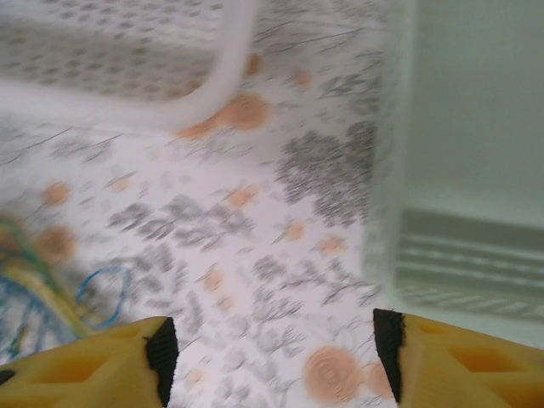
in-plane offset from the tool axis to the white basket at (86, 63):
left: 14.6 centimetres, then up: 6.3 centimetres
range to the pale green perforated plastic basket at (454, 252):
24.0 centimetres
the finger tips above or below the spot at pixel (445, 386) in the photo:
above
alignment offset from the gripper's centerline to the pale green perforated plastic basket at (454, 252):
right: 13.1 centimetres, then down: 6.2 centimetres
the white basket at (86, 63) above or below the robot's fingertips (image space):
above
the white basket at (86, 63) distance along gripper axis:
20.9 centimetres
